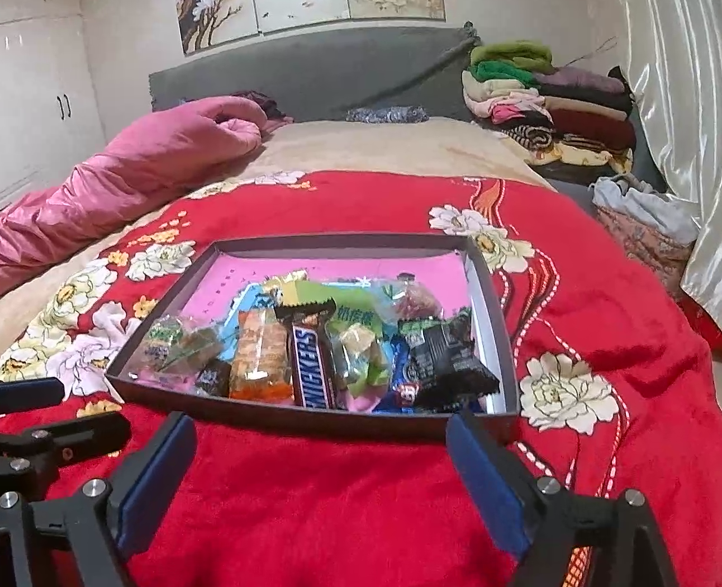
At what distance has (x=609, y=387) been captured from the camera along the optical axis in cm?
21.4

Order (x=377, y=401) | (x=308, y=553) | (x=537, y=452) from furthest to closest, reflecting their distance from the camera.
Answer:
(x=377, y=401), (x=537, y=452), (x=308, y=553)

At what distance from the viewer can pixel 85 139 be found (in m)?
1.891

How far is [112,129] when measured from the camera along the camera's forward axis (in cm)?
204.3

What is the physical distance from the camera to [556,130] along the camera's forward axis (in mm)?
1341

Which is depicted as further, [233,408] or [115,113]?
[115,113]

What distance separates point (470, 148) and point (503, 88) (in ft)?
2.639

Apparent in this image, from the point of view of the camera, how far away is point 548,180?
1.363 meters

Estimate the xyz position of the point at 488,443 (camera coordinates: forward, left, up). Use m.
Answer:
(0.091, -0.040, -0.044)

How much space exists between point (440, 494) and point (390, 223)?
0.370 metres

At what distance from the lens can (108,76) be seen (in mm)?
1802

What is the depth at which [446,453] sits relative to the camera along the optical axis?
18.4 cm

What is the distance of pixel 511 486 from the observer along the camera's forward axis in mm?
72

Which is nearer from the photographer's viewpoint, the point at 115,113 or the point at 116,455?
the point at 116,455

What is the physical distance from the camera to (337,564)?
13.9 cm

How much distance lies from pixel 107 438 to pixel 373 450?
0.478 feet

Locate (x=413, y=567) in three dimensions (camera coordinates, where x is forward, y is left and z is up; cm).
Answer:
(13.4, -3.2, -13.9)

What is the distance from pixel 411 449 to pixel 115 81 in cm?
314.7

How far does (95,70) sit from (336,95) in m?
2.131

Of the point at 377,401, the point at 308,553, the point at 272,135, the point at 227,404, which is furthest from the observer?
the point at 272,135

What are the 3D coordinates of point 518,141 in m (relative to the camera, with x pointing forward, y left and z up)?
(1.358, -0.738, 0.707)

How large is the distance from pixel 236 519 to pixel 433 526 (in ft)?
0.376

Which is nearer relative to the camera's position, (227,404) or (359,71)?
(227,404)
